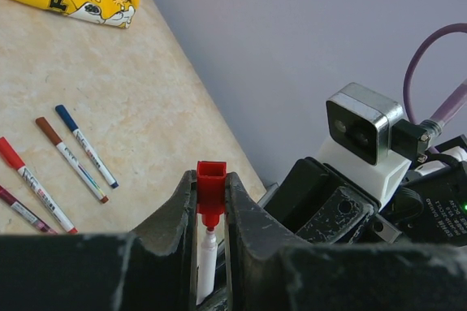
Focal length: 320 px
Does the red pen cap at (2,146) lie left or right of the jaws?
That's left.
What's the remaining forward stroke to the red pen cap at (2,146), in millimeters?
140mm in the pointing direction.
